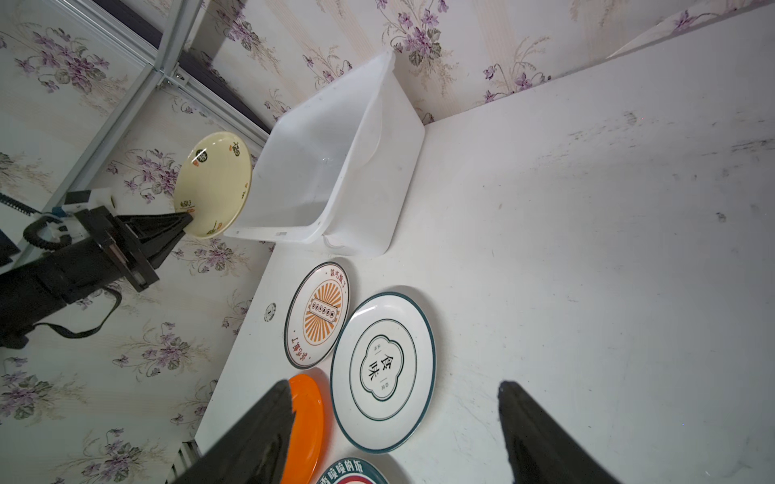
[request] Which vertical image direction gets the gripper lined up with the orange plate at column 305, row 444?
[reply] Down
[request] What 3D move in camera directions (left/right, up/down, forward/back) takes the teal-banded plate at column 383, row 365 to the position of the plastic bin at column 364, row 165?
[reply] Left: 2.7 centimeters, then up: 25.7 centimeters, then forward: 1.5 centimeters
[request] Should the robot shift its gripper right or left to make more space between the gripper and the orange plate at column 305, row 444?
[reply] Right
